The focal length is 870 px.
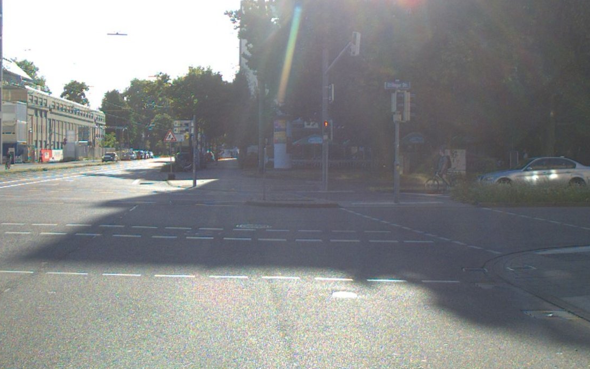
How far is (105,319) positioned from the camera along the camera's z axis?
27.3ft

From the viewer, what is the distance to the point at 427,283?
1128cm

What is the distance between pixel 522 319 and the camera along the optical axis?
8.95m

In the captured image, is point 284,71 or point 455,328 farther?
point 284,71

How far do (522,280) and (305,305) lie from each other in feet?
11.7

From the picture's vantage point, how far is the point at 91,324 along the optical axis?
7.91 m

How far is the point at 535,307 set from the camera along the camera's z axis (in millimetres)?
9606

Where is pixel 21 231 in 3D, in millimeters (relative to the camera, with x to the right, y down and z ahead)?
(-5285, 866, 16580)

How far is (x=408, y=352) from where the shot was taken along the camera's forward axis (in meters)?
7.32

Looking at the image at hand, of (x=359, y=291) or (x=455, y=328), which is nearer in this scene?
(x=455, y=328)

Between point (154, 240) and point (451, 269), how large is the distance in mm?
5647

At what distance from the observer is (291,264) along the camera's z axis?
1272 cm

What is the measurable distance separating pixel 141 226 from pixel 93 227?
102 centimetres

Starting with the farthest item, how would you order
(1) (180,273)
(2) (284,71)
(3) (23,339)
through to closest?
(2) (284,71), (1) (180,273), (3) (23,339)

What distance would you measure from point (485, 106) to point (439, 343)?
3750cm

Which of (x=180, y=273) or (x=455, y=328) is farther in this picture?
(x=180, y=273)

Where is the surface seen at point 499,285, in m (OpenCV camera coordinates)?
(2.64, 1.23, 11.37)

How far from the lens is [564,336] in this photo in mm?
8059

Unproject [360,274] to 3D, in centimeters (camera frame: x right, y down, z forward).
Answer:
(89, 116, 1188)

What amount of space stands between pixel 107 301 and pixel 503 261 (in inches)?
265

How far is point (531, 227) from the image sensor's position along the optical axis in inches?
753

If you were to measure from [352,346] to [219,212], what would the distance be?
15.0 m

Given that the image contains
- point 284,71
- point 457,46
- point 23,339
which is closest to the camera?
point 23,339
